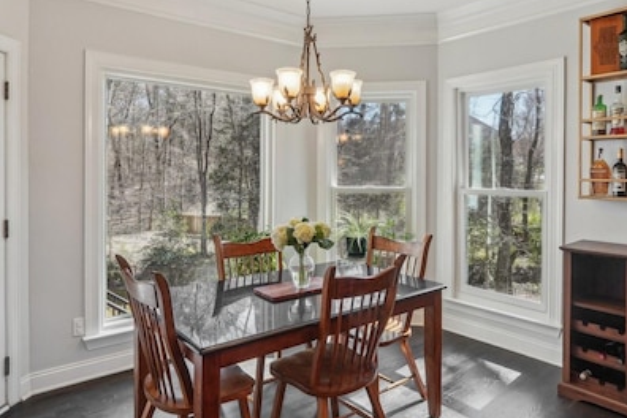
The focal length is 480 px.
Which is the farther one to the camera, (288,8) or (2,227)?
(288,8)

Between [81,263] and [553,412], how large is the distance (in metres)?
2.97

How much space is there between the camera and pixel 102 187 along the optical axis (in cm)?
312

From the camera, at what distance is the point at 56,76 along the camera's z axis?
2.87m

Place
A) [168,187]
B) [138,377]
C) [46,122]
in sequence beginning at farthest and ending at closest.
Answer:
[168,187]
[46,122]
[138,377]

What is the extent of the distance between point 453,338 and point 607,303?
1.35 m

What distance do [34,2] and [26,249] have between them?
1480 millimetres

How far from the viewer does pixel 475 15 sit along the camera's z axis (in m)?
3.70

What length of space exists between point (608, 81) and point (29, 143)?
3604 millimetres

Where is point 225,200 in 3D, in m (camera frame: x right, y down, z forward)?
(-0.72, -0.08, 3.91)

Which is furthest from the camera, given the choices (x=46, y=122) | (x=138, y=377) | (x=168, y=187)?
(x=168, y=187)

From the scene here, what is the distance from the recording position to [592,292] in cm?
301

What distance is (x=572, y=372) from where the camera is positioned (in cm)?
300

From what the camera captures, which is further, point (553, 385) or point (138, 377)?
point (553, 385)

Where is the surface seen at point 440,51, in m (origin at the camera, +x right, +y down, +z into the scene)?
(1.08, -1.35, 4.00)

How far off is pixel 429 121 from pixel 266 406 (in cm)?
257

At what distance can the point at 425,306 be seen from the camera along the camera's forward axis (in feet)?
8.73

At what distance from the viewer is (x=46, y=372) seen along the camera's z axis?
2.98 m

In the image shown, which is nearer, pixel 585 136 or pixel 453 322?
pixel 585 136

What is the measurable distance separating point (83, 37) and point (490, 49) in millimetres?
2944

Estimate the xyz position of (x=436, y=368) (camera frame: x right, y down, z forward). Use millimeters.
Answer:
(669, 862, 2700)

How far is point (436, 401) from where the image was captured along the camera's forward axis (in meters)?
2.72

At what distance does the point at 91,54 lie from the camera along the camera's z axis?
2980mm
